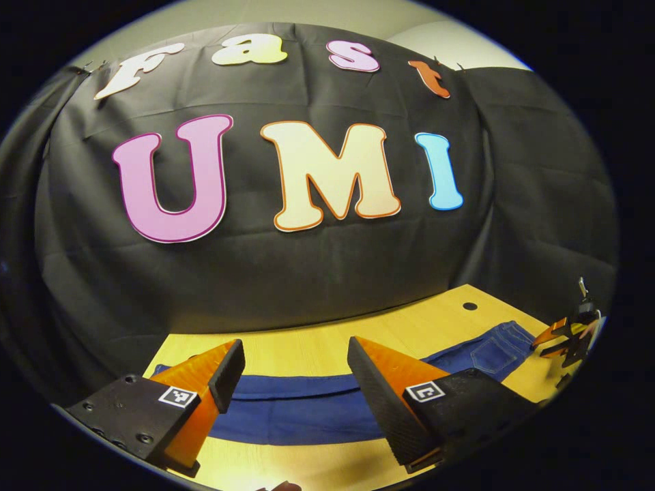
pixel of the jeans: (309,409)
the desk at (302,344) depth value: 50.0 centimetres
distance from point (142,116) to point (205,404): 61.2 centimetres
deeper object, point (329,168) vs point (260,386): Point (329,168)
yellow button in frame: No
